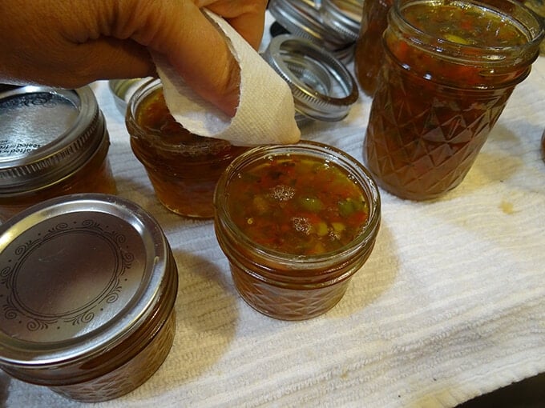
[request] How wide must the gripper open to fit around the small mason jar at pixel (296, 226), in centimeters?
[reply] Around 6.8 centimeters across.
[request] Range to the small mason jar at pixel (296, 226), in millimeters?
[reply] I'd estimate 304 millimeters.
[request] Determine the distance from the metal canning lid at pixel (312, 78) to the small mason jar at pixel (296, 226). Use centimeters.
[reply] It's about 16.0 centimeters.
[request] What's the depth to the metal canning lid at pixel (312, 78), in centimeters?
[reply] I'd say 43.8 centimeters.
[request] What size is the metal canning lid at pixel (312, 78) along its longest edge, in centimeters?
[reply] It's about 6.3 centimeters long.
